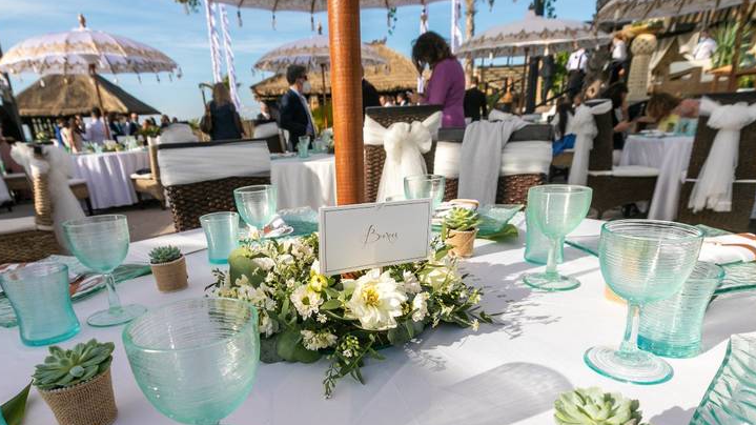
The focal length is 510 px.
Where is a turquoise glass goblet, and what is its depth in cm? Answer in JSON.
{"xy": [642, 283], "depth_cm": 50.4}
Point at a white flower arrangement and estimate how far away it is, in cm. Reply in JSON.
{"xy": [345, 304], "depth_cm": 54.6}
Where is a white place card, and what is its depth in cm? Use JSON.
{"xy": [373, 235], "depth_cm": 58.4}
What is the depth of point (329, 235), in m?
0.557
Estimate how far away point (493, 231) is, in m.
1.003
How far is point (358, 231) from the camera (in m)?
0.573
